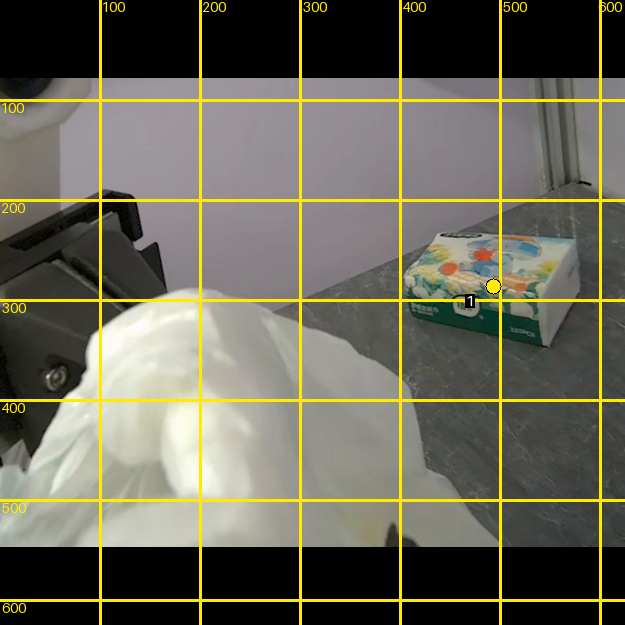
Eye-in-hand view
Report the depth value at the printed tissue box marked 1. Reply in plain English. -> The printed tissue box marked 1 is at a depth of 0.481 m.
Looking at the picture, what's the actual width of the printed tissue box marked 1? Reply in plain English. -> Width-wise, the printed tissue box marked 1 comes in at 0.093 m.
